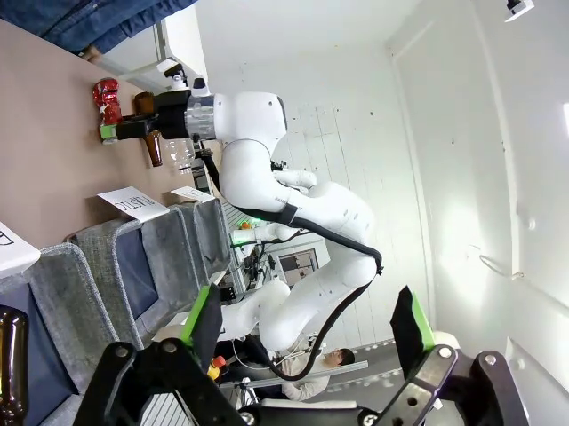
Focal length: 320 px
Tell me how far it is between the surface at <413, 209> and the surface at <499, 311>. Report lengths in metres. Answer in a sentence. The distance separating the surface at <413, 209> and the surface at <499, 311> is roughly 1.40 m.
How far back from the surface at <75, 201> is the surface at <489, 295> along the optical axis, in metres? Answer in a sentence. Behind the surface at <75, 201>, at a greater camera distance, sits the surface at <489, 295>, by 1.87 m.
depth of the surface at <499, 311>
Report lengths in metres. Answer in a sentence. Along the camera's viewing axis, the surface at <499, 311> is 2.19 m out.
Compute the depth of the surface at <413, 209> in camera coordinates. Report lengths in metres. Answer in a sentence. The surface at <413, 209> has a depth from the camera of 3.19 m.
